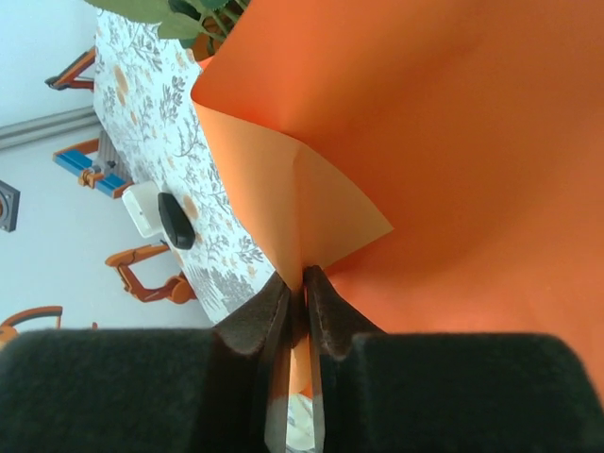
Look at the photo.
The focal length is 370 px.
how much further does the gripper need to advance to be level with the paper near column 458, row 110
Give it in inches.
About 1.6 inches along the axis.
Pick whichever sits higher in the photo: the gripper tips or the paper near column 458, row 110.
In the photo, the paper near column 458, row 110 appears higher than the gripper tips.
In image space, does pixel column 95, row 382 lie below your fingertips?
Yes.
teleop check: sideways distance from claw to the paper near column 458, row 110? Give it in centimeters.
6.0 centimeters right, roughly.
